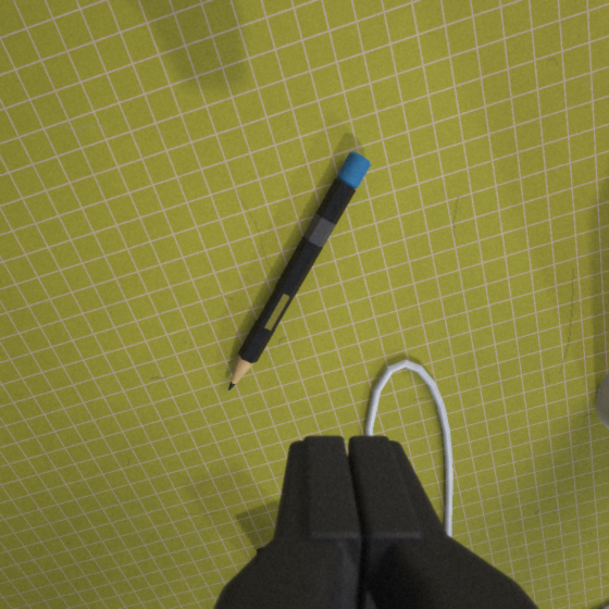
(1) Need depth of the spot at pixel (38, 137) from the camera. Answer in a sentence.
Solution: Along the camera's viewing axis, the spot at pixel (38, 137) is 0.158 meters out.
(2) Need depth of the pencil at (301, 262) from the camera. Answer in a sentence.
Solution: Along the camera's viewing axis, the pencil at (301, 262) is 0.168 meters out.
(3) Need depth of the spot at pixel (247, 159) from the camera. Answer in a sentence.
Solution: Along the camera's viewing axis, the spot at pixel (247, 159) is 0.163 meters out.
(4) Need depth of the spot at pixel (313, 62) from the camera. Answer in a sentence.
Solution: Along the camera's viewing axis, the spot at pixel (313, 62) is 0.153 meters out.
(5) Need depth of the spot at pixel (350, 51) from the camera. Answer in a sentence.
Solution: Along the camera's viewing axis, the spot at pixel (350, 51) is 0.152 meters out.
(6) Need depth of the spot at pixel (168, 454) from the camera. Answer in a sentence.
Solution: Along the camera's viewing axis, the spot at pixel (168, 454) is 0.209 meters out.
